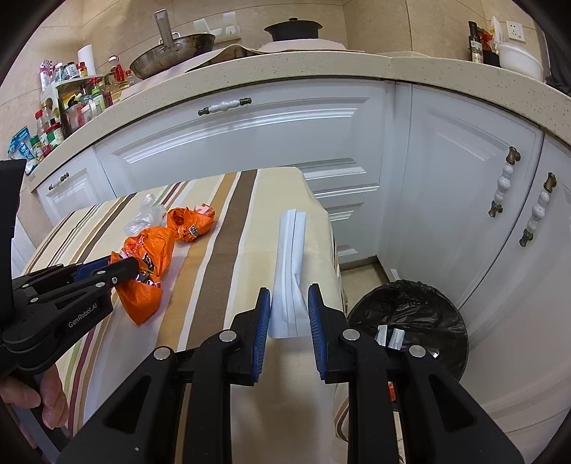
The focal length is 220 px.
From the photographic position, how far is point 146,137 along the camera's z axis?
1.324ft

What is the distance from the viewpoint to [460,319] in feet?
1.049

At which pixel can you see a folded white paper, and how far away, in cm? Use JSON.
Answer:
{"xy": [291, 257], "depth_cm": 13.8}

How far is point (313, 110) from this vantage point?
0.439 metres

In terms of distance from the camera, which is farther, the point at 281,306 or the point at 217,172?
the point at 217,172

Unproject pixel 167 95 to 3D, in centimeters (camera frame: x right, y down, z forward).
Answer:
(-25.8, -30.7, 34.0)

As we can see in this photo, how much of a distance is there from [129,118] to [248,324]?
537mm

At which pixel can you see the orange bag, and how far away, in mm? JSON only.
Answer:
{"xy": [150, 253], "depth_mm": 170}

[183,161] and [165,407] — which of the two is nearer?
[165,407]

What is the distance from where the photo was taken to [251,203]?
0.284m

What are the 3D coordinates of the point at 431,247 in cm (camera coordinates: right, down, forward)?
(34.5, 1.9, 44.8)

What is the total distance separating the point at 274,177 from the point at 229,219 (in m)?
0.117

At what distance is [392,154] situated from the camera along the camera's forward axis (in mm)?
525

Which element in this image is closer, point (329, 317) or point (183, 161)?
point (329, 317)

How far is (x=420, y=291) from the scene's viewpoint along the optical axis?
1.303 ft

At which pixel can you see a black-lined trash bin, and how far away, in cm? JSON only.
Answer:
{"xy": [410, 328], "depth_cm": 39.3}

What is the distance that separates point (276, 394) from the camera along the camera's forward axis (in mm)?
113

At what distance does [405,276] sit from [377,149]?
1.253ft

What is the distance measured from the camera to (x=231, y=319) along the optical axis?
6.24 inches

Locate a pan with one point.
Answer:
[171, 60]

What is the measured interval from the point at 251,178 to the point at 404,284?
0.364 meters
